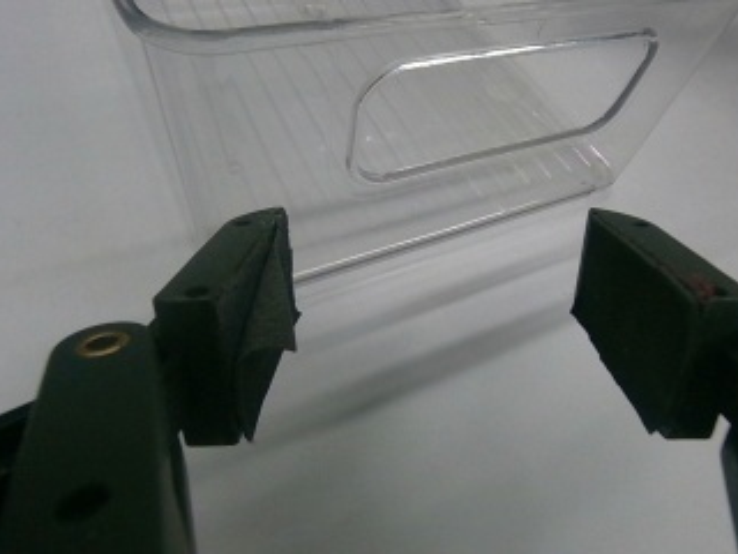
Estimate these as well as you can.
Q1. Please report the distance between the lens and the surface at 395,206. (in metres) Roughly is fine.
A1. 0.17m

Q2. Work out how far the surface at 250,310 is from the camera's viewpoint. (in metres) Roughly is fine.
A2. 0.09m

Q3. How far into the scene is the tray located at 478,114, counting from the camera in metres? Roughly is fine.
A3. 0.20m

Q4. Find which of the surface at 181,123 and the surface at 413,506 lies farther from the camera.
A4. the surface at 181,123

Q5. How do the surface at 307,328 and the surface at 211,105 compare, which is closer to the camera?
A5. the surface at 307,328

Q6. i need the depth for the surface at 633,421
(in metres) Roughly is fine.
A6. 0.14m

